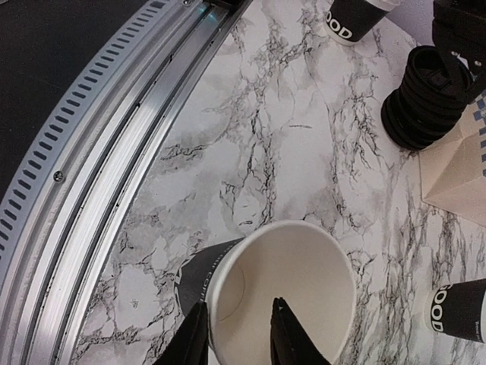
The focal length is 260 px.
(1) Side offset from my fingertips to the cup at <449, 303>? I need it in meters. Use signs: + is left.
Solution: -0.255
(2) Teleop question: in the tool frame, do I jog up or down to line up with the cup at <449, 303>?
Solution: down
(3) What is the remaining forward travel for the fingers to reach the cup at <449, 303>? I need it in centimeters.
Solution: 6.8
